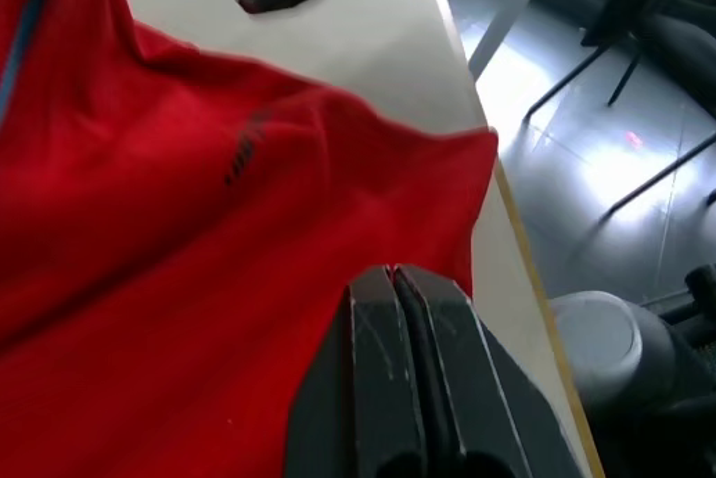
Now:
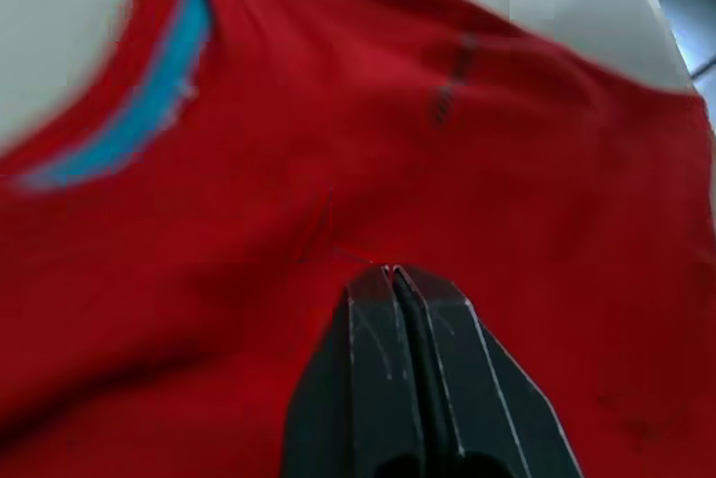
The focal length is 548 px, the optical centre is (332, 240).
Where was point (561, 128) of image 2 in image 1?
[335, 186]
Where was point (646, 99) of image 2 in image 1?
[426, 149]
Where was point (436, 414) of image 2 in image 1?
on the gripper
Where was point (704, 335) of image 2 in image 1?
hidden
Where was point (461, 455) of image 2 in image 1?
on the gripper
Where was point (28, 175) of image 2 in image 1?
out of view
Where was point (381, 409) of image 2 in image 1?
on the gripper
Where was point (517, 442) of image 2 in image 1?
on the gripper
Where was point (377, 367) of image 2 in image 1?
on the gripper
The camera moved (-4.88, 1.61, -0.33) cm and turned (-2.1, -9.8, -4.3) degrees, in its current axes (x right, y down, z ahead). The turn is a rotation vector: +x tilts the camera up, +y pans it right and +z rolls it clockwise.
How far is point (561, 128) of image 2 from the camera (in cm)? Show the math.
Same point in image 1: (335, 186)
Lens distortion: small
Corrected for the turn = (335, 186) rotated by (2.1, 9.8, 4.3) degrees = (435, 169)
Disparity in x = 435 - 561 = -126 px
Pixels from centre = 435 - 332 = 103 px
Depth = (focal length * move right - pixels from centre * move ahead) / disparity = (548 * (-4.88) - 103 * (-0.33)) / (-126) = (-2674.24 - (-33.99)) / (-126) = -2640.25 / (-126) = 21.0 cm
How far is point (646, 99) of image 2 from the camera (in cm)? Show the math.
Same point in image 1: (426, 149)
Lens distortion: small
Corrected for the turn = (426, 149) rotated by (2.1, 9.8, 4.3) degrees = (535, 135)
Disparity in x = 535 - 646 = -111 px
Pixels from centre = 535 - 332 = 203 px
Depth = (focal length * move right - pixels from centre * move ahead) / disparity = (548 * (-4.88) - 203 * (-0.33)) / (-111) = (-2674.24 - (-66.99)) / (-111) = -2607.25 / (-111) = 23.5 cm
